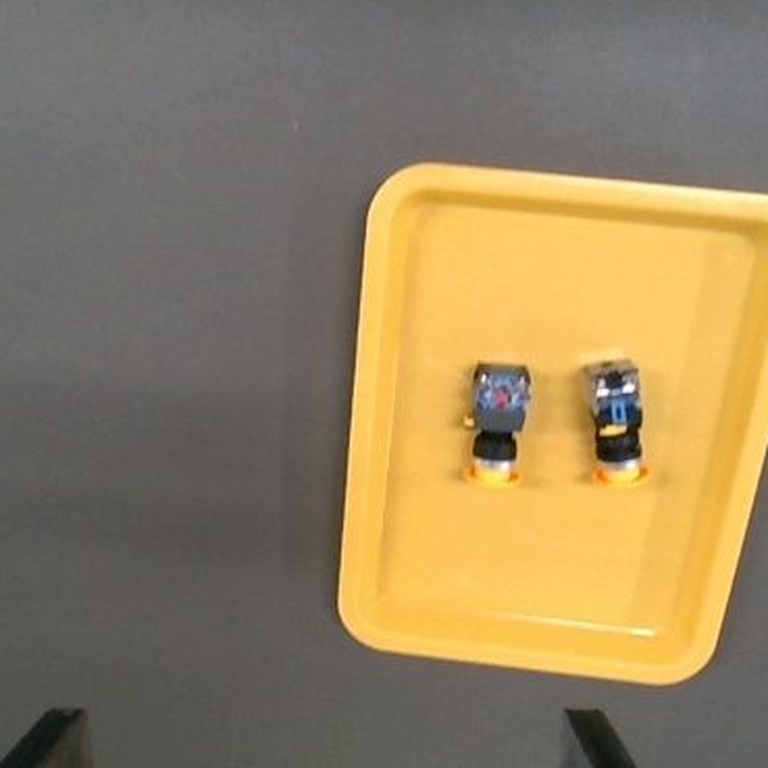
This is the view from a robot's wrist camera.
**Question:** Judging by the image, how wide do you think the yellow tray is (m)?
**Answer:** about 0.265 m

